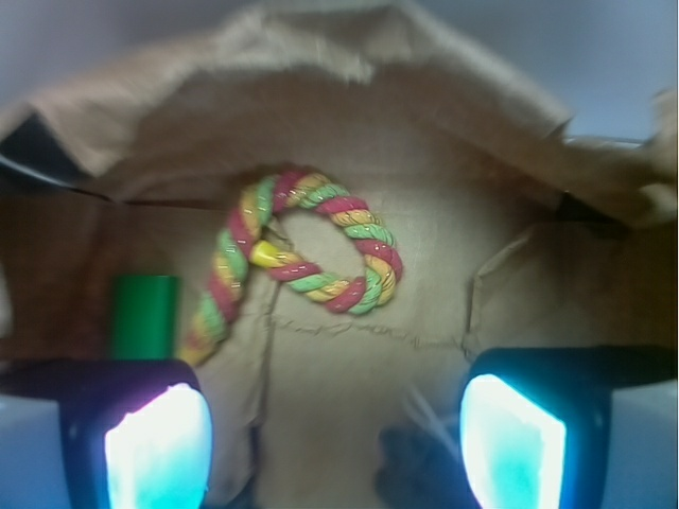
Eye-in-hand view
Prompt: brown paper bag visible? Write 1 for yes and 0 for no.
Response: 1

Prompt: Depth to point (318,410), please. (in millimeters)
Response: about 175 mm

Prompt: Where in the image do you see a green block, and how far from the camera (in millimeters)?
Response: (144,316), 178 mm

